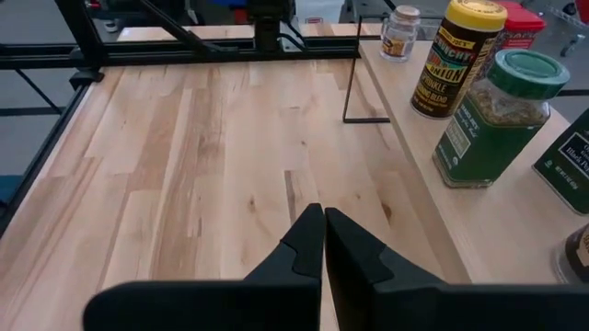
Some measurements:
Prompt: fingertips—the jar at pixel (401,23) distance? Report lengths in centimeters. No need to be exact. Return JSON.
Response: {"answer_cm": 36}

